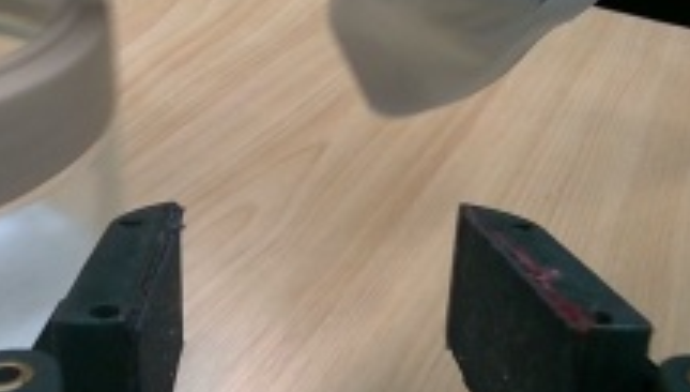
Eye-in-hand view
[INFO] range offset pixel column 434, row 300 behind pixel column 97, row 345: 133 mm
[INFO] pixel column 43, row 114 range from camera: 91 mm
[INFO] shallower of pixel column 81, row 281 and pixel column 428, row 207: pixel column 81, row 281
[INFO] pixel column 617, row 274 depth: 222 mm
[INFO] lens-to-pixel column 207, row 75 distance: 298 mm
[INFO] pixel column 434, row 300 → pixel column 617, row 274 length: 61 mm
